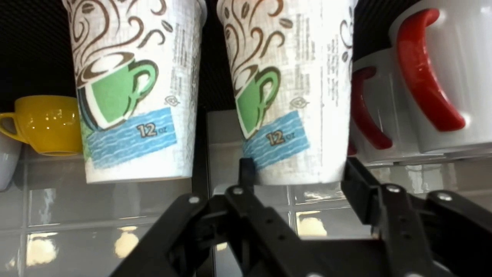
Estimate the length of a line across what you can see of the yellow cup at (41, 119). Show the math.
Physical size ~ 7.1 cm
Endpoints: (41, 95), (41, 154)
Size in pixels = 154 - 95 = 59 px
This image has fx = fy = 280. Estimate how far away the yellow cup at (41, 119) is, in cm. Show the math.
Distance = focal length * physical size / size in pixels = 280 * 7.1 / 59 = 33.7 cm
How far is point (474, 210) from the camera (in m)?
0.107
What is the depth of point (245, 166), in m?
0.153
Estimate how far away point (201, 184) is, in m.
0.409
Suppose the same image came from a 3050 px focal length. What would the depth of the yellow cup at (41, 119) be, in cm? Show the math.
Distance = focal length * physical size / size in pixels = 3050 * 7.1 / 59 = 367.0 cm
